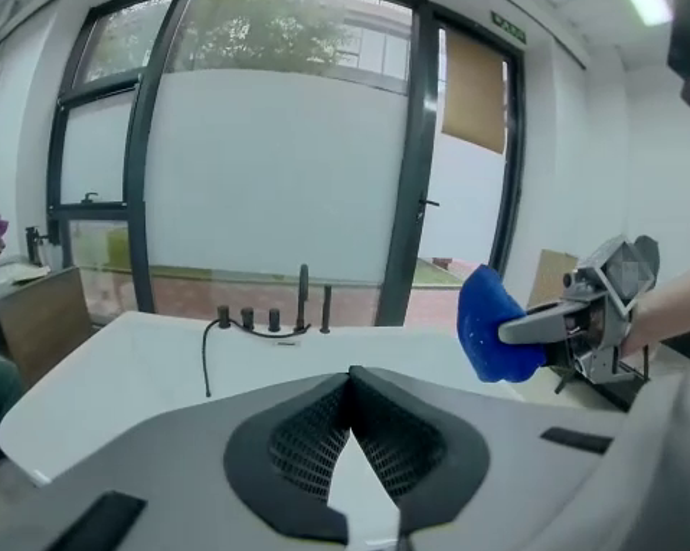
Please report the distance between the lens and the surface at (154,238).
=> I'd say 99.0 cm.
In terms of depth, which comes first from the camera: the surface at (241,328) or the surface at (271,222)?
=> The surface at (241,328), it seems.
Report the depth value at the surface at (200,174).
=> Roughly 95.0 cm from the viewpoint.
